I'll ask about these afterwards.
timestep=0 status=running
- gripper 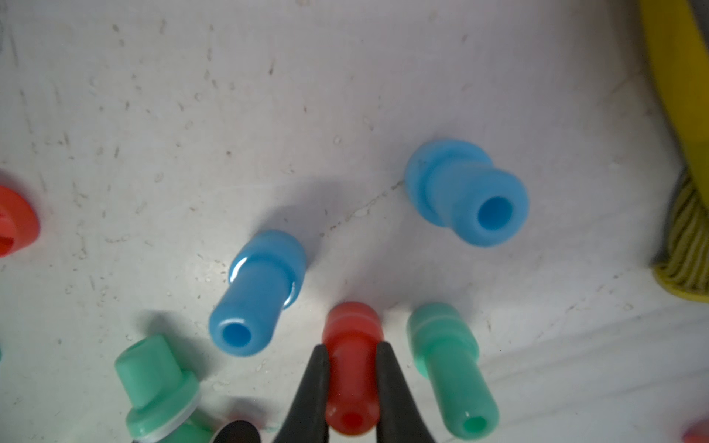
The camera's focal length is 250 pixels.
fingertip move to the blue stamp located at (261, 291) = left by 3 centimetres; up by 4 centimetres; back by 1 centimetre
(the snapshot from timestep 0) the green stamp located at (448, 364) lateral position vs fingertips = right by 3 centimetres
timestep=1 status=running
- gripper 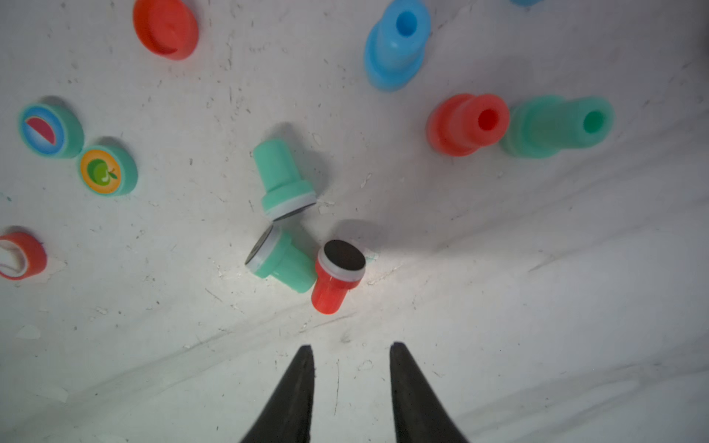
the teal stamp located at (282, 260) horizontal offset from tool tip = left by 4 centimetres
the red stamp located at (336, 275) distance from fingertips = 4 centimetres
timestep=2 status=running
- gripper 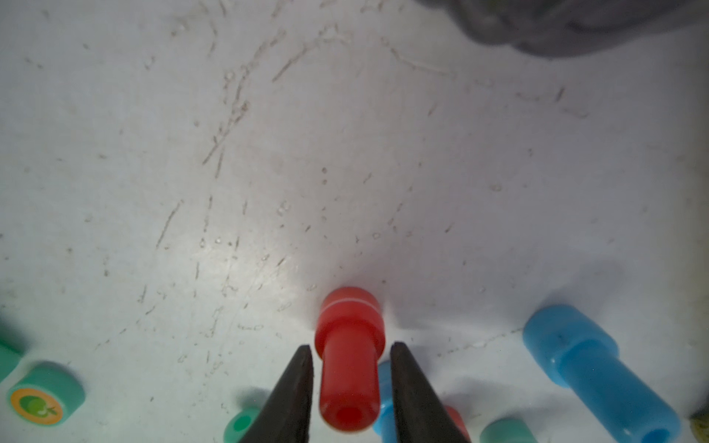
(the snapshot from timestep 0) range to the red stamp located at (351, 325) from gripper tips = 1 centimetre
